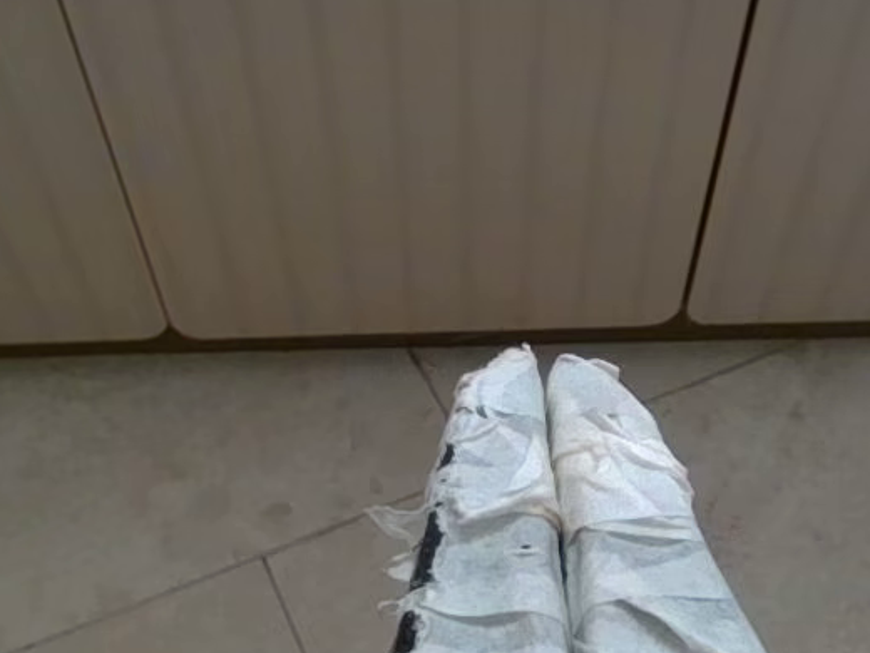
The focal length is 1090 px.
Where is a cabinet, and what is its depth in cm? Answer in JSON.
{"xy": [417, 77], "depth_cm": 71.2}
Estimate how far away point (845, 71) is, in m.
0.717
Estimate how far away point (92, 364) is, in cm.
97.5
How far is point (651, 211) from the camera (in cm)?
81.9
